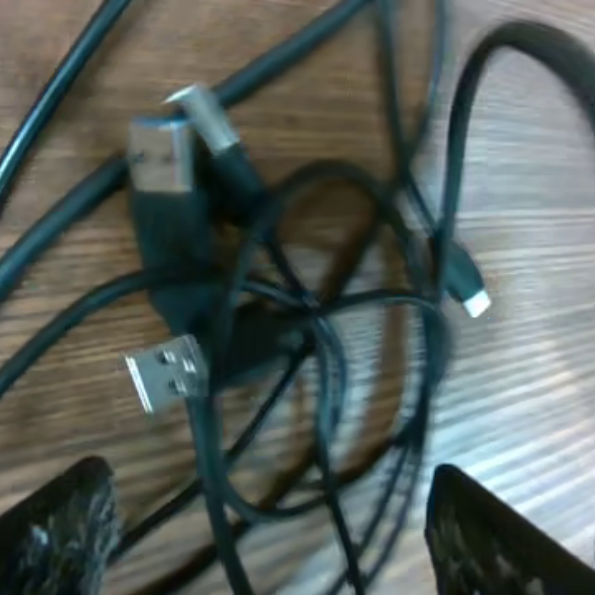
**Question:** need to line up on the plug located at (x=166, y=372), how much each way
Use metres.
**Answer:** left 0.020 metres; up 0.016 metres

**Question:** Ignoring left-right and up-down, how far ahead of the fingers along the tool axis is the plug located at (x=166, y=372) in metres?
**Answer:** ~0.012 metres

